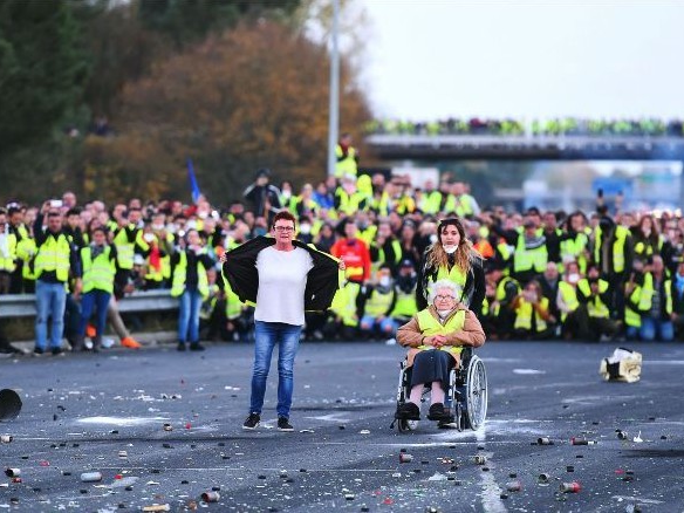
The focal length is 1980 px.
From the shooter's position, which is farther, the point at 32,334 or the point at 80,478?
the point at 32,334

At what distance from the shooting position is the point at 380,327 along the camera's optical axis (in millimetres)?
30932

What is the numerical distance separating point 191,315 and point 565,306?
6.23 m

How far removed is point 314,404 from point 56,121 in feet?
139

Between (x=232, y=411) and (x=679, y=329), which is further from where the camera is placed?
(x=679, y=329)

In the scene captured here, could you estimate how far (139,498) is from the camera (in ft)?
38.8

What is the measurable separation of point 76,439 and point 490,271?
56.6ft

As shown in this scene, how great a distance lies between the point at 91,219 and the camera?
2724 cm

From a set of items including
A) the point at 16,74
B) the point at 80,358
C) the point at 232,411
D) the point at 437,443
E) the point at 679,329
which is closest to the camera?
the point at 437,443

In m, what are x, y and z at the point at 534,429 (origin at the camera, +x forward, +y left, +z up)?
(16.46, -1.60, -1.44)

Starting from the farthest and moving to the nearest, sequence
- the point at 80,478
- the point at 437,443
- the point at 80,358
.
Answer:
the point at 80,358
the point at 437,443
the point at 80,478

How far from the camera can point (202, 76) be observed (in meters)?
79.8

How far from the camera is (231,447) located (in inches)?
582

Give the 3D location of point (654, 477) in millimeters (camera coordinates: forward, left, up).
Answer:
(13144, -2075, -1468)

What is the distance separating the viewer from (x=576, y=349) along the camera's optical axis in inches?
1130

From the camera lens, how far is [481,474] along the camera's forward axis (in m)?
13.2

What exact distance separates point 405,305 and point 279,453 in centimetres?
1672

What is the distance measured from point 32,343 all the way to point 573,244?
9.45 metres

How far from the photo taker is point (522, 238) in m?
31.8

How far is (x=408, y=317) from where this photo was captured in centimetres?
3094

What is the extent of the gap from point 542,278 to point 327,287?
1493cm

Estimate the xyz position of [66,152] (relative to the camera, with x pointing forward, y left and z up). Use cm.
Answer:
(6269, 871, 327)

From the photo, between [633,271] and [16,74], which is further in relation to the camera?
[16,74]
